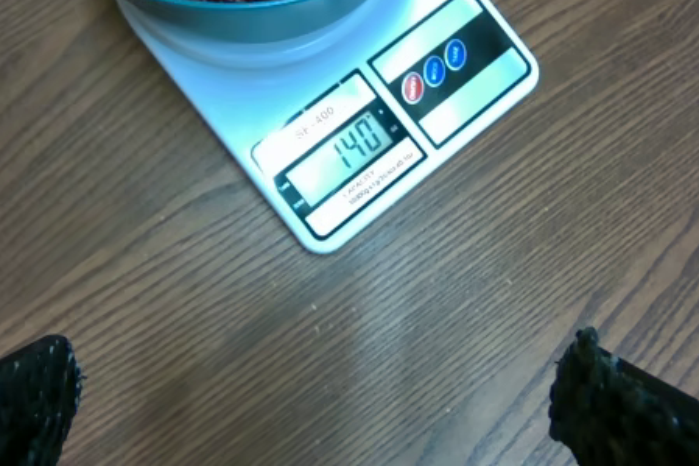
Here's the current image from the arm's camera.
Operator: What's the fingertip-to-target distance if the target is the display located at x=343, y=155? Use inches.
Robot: Distance is 6 in.
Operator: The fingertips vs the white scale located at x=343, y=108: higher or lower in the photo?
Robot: The fingertips are lower in the photo.
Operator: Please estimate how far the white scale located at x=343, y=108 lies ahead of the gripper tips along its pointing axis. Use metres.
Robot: Approximately 0.17 m.
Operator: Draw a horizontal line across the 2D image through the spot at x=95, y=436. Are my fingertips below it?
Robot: No.
